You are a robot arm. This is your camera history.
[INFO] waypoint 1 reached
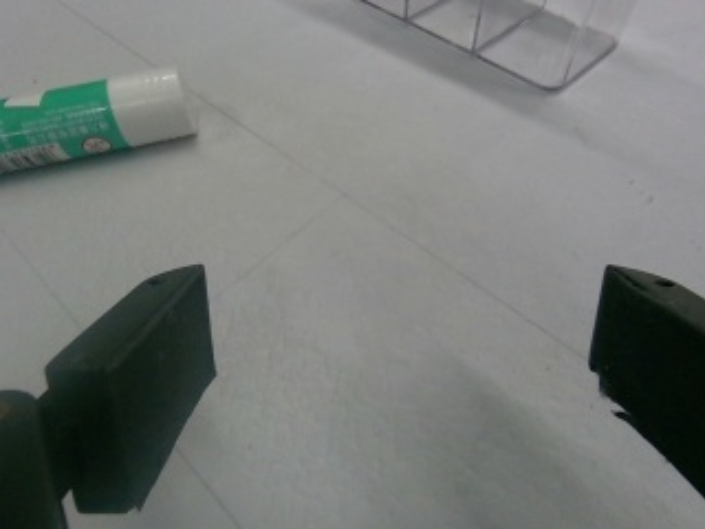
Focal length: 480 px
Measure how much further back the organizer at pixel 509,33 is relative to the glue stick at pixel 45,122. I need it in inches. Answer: 2.5 inches
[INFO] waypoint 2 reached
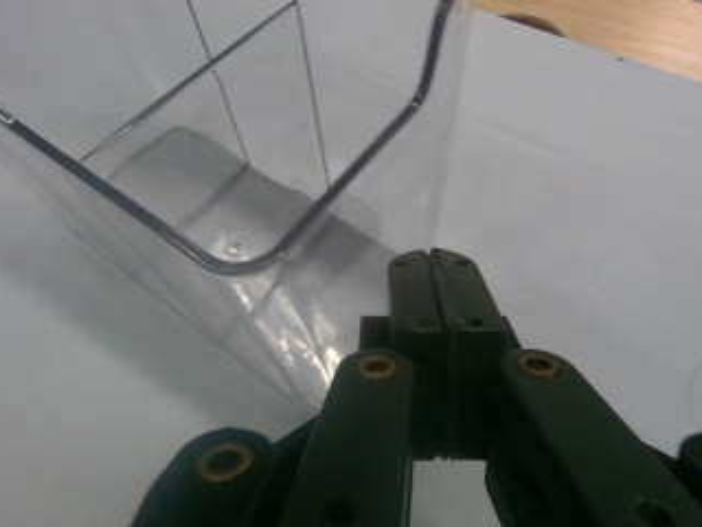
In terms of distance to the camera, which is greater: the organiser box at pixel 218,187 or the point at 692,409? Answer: the organiser box at pixel 218,187
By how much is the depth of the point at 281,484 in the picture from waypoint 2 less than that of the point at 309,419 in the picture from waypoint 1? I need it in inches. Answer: 2.7 inches
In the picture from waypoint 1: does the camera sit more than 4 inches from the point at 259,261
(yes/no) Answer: yes
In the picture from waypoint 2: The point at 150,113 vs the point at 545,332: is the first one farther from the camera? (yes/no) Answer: yes
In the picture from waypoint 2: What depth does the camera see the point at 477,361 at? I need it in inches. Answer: 3.0 inches
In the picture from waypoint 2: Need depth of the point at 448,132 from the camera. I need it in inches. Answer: 7.4 inches
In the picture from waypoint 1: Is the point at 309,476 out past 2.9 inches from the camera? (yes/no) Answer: yes
